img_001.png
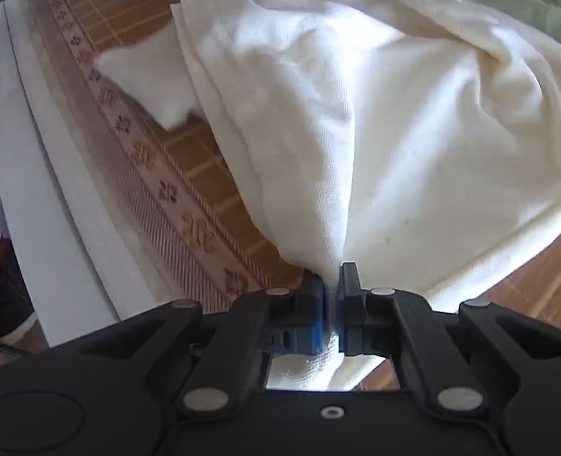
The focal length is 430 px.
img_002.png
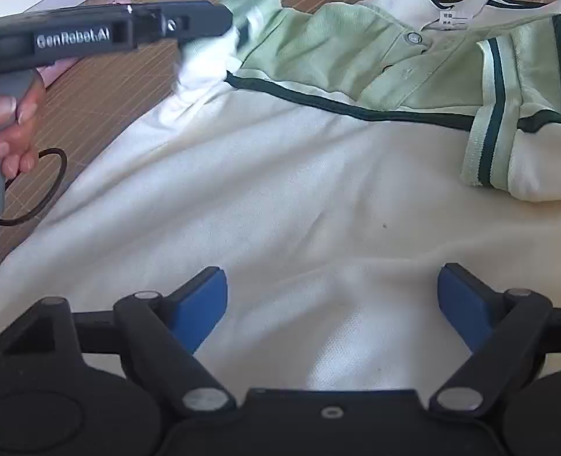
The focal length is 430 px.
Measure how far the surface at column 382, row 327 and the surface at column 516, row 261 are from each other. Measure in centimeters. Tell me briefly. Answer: approx 5cm
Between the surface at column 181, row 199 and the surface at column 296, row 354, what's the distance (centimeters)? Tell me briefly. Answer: My estimate is 12cm.
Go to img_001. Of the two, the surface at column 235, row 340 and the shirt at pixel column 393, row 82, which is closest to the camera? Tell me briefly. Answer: The surface at column 235, row 340 is closer.
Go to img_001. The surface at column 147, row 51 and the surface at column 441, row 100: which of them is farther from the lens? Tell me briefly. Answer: The surface at column 147, row 51 is deeper.
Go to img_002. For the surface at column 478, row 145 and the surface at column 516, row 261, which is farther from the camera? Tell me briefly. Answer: The farther one is the surface at column 478, row 145.
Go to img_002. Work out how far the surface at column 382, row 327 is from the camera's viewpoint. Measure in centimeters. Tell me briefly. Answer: 14cm, roughly.
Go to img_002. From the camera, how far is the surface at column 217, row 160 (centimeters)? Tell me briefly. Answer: Looks like 24cm.
